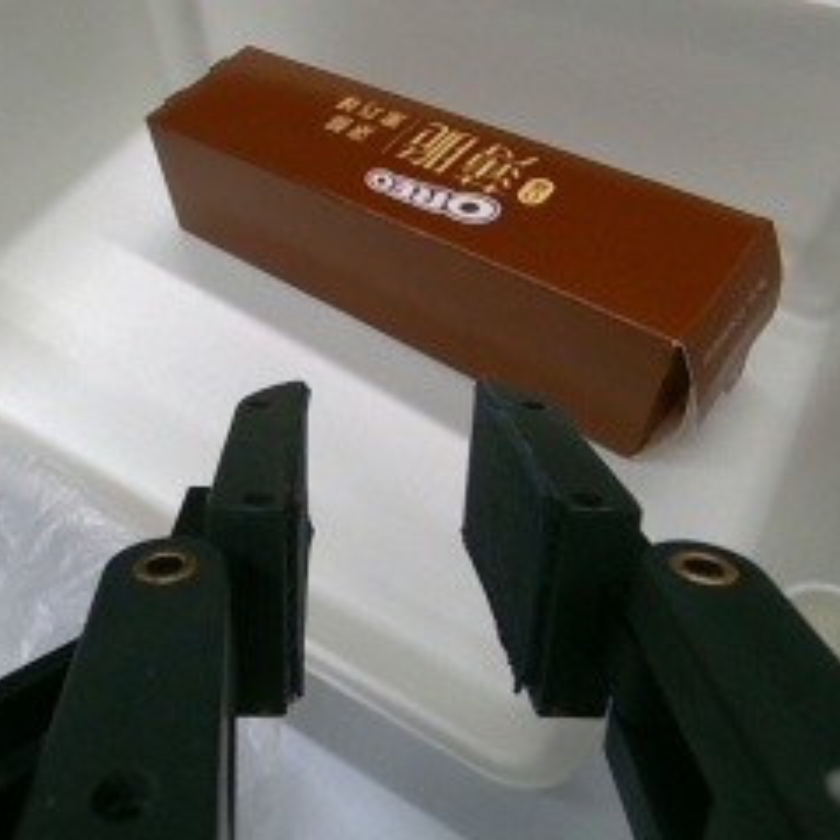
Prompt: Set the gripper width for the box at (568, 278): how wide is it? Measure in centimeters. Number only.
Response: 6.8

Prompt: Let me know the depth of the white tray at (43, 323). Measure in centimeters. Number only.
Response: 26.9

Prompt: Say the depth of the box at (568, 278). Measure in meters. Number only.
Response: 0.189

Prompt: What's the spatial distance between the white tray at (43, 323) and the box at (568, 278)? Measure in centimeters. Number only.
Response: 17.9

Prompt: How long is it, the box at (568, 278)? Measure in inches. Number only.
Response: 7.6

